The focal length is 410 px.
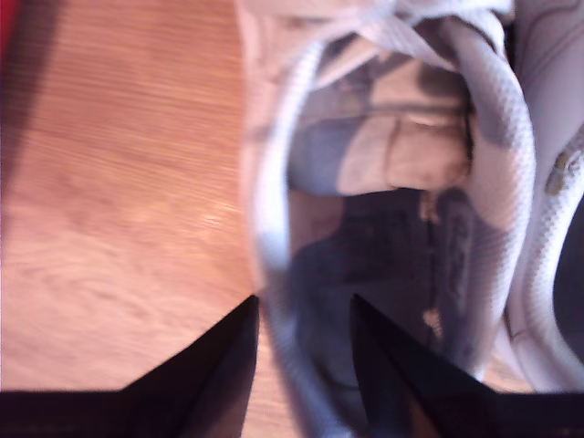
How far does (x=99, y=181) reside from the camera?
215mm

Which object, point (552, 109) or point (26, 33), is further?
point (26, 33)

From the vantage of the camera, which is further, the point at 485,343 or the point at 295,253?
the point at 295,253

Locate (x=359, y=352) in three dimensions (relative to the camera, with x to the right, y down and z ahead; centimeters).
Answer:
(1.7, 3.7, 11.5)

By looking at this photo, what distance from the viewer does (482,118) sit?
0.106 m

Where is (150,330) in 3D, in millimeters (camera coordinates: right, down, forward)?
(-79, 60, 224)

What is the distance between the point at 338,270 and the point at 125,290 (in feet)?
0.382

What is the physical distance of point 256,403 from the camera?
220 mm

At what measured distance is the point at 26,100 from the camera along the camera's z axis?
21.5 cm

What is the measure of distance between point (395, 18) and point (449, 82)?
4.4 cm

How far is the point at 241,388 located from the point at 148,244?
0.424 feet

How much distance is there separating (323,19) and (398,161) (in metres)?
0.057

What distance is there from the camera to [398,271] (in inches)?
7.08

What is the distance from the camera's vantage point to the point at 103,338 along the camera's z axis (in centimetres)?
22.9

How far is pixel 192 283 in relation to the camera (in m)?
0.216

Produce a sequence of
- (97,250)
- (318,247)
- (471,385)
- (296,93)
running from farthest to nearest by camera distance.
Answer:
(97,250) → (318,247) → (296,93) → (471,385)

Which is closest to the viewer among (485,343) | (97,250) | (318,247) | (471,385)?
(471,385)

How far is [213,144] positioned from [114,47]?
68 millimetres

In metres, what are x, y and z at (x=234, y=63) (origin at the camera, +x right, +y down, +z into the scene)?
(-0.029, -0.073, 0.196)

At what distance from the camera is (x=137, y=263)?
21.8 centimetres

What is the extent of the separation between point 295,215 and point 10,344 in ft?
0.612

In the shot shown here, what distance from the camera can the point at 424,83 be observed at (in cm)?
13.4

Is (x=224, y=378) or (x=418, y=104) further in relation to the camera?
(x=418, y=104)
